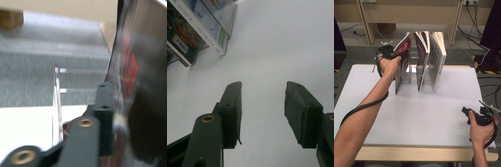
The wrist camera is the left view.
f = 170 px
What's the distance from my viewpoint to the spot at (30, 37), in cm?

It's about 172cm away.

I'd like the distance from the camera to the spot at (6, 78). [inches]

Somewhere near 51in.

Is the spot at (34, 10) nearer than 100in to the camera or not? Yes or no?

yes

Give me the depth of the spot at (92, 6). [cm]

Its depth is about 136cm.

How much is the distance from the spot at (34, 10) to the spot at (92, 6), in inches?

Roughly 17in in a straight line.

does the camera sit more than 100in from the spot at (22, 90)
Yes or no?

no

